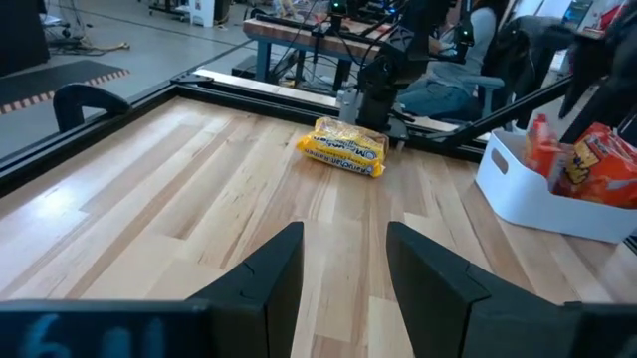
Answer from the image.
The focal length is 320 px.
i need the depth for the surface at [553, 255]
It's about 39.1 cm away.
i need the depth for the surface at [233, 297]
It's about 5.8 cm away.
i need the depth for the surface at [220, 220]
It's about 34.0 cm away.
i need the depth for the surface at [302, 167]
It's about 46.1 cm away.
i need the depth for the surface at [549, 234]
It's about 43.0 cm away.
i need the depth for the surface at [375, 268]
It's about 32.1 cm away.
